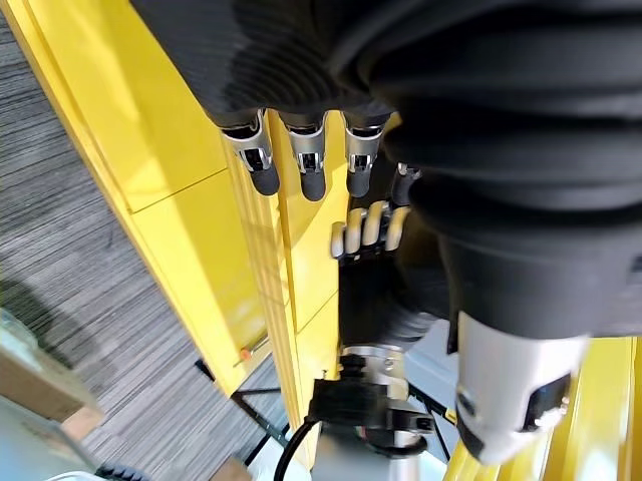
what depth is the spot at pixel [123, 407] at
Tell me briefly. Somewhere near 96.3 centimeters.
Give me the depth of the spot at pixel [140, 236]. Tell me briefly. 60.0 centimeters from the camera.
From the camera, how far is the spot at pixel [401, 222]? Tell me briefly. It's 24.0 centimeters away.
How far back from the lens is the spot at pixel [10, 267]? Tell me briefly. Its depth is about 60.8 centimeters.
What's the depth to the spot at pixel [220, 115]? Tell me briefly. 10.0 centimeters or so.
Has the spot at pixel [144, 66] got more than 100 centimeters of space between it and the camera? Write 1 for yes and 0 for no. 0
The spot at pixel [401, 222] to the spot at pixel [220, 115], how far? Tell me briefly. Roughly 16.8 centimeters in a straight line.
